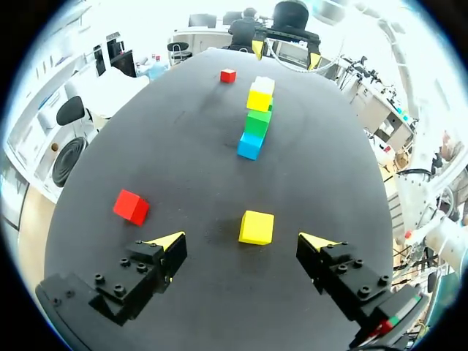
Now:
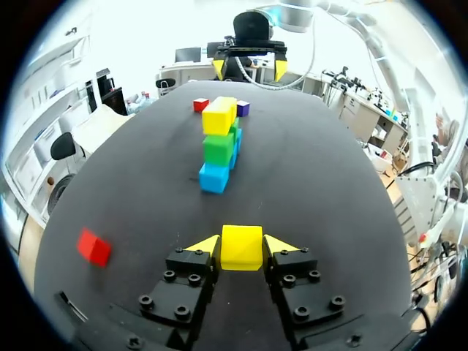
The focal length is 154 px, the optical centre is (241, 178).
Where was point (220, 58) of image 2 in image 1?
[258, 39]
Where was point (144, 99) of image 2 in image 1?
[154, 61]
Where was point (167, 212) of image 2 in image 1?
[206, 173]
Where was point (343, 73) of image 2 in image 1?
[361, 62]
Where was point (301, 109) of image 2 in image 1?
[319, 93]
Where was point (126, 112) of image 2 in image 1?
[134, 74]
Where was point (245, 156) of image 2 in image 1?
[271, 130]
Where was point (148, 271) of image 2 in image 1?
[190, 227]
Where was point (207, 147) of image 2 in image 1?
[249, 119]
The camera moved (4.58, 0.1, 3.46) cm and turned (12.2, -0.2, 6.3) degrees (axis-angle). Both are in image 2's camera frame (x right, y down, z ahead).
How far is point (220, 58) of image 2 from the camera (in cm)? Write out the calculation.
Match in image 1: (258, 39)
Lens distortion: too large to triangulate
Estimated depth ~ 20.9 cm
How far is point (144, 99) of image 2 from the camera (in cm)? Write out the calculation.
Match in image 1: (154, 61)
Lens distortion: too large to triangulate
Estimated depth ~ 153.7 cm
